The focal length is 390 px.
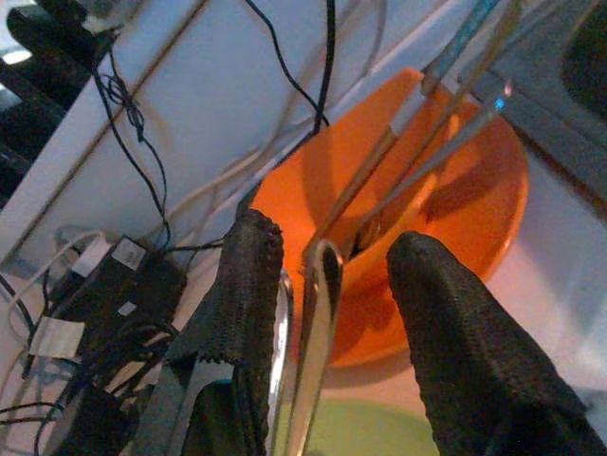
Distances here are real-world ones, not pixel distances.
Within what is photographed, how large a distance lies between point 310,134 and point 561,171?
248 millimetres

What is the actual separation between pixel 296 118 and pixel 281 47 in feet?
0.23

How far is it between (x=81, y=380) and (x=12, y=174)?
1.055 ft

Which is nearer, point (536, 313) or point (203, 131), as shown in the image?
point (536, 313)

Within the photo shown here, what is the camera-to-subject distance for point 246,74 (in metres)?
0.38

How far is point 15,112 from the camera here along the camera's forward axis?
494 millimetres

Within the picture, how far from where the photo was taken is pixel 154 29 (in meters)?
0.35

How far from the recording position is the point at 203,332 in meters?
0.07

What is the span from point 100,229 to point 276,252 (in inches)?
19.77

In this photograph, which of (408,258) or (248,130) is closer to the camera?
(408,258)

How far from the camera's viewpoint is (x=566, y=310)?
0.15m

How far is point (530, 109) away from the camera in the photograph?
23.5 cm

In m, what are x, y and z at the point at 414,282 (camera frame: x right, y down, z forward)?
(0.025, 0.013, 0.088)

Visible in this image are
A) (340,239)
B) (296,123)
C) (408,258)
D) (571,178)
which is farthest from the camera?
(296,123)

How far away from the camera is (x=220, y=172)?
453mm

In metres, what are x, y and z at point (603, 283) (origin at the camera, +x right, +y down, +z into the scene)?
(0.116, 0.022, 0.146)

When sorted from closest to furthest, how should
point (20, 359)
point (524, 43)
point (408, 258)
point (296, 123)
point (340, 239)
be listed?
point (408, 258)
point (340, 239)
point (524, 43)
point (296, 123)
point (20, 359)

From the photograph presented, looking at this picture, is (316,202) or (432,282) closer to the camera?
(432,282)

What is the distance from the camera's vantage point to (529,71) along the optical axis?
259mm

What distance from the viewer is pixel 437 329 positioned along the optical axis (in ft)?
0.25

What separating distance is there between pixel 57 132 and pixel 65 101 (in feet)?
0.22

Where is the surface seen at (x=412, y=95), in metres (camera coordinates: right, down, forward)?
(0.058, -0.071, 0.205)

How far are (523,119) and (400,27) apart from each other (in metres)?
0.18
